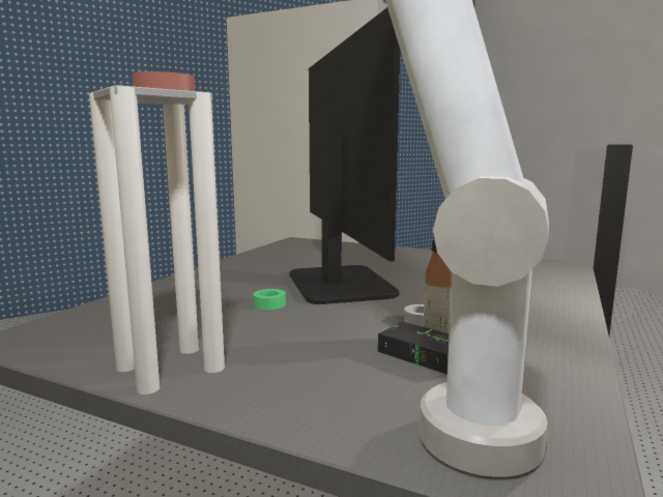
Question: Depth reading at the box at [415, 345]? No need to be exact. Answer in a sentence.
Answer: It's roughly 0.58 m from the lens.

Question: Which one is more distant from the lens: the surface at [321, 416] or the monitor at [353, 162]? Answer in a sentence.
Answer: The monitor at [353, 162] is more distant.

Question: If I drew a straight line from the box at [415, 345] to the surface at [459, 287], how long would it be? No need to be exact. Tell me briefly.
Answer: roughly 0.21 m

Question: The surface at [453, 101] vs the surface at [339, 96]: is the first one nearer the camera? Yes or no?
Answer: Yes.

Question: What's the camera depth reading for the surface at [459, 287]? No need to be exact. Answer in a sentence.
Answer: It's 0.39 m away.

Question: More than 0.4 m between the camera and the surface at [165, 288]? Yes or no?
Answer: Yes.

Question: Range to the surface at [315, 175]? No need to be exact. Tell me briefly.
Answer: About 1.08 m.

